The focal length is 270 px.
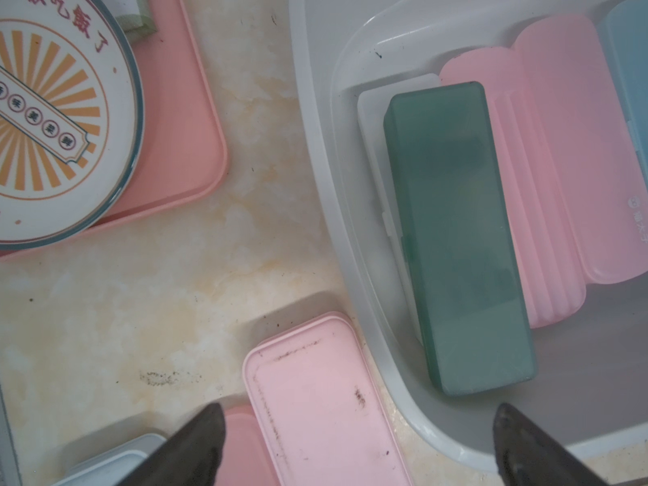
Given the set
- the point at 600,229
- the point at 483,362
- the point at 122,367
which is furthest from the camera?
the point at 122,367

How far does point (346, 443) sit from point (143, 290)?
0.20m

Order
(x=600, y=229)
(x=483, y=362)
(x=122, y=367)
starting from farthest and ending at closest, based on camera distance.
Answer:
(x=122, y=367), (x=600, y=229), (x=483, y=362)

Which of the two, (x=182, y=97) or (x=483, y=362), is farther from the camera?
(x=182, y=97)

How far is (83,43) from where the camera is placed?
23.4 cm

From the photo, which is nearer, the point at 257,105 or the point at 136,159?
the point at 136,159

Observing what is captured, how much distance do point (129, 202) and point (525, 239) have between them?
0.32m

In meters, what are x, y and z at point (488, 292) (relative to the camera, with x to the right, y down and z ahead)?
(0.111, 0.032, 0.172)

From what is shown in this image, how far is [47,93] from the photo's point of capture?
9.39 inches

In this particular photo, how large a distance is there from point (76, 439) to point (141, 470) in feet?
0.81

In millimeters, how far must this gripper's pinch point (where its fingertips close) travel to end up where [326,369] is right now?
111

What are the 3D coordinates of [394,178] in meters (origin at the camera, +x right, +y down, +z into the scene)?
(0.051, -0.042, 0.192)

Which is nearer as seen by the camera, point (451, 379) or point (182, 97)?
point (451, 379)

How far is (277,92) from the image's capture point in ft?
0.81

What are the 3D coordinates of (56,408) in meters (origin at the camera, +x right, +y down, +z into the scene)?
(-0.215, 0.126, 0.236)

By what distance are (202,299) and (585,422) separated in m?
0.28

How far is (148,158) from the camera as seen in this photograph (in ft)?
0.81

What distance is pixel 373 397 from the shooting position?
0.641 feet

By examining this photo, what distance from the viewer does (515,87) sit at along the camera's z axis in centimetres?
20.7

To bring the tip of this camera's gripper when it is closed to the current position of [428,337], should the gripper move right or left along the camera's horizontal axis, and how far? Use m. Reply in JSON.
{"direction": "right", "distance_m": 0.062}

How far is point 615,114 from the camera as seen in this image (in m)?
0.20

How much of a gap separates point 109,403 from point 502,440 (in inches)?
11.21

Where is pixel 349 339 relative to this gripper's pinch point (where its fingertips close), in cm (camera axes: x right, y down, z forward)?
(1.1, 1.4, 10.8)

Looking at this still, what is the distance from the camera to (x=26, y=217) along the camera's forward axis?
9.17 inches

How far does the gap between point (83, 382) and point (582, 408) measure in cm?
36.6

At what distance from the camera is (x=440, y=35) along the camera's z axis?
0.768 feet

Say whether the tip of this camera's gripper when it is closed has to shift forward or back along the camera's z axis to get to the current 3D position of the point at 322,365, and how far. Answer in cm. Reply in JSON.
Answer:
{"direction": "forward", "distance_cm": 10.6}
